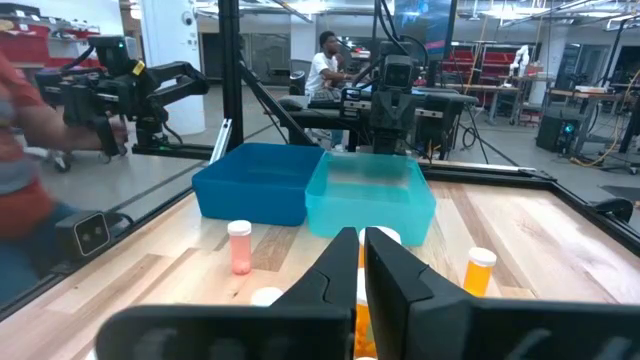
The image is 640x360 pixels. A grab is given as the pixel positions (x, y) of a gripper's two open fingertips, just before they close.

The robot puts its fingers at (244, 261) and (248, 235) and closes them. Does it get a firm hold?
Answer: Yes

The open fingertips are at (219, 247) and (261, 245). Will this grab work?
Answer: Yes

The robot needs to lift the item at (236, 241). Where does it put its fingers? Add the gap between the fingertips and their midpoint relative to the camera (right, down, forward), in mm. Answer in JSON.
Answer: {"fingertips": [[221, 248], [258, 247]], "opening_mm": 43, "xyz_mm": [-98, 76, 390]}

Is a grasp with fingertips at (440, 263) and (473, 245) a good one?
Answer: No

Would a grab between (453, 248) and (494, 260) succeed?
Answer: No

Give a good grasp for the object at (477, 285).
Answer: [[454, 270], [500, 286]]

